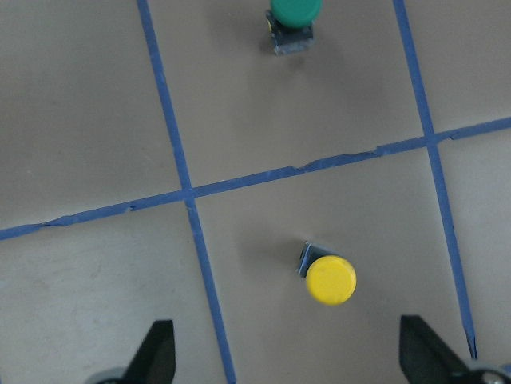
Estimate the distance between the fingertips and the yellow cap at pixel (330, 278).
Looks like 13.4 cm.

